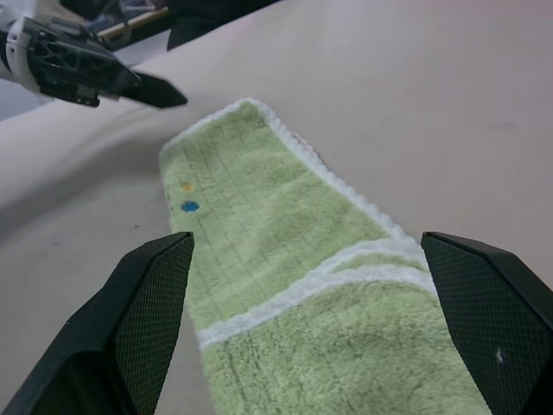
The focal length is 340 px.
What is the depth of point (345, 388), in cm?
13.2
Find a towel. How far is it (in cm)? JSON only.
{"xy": [314, 306], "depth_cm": 16.1}
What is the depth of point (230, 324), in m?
0.169
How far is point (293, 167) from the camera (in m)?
0.253
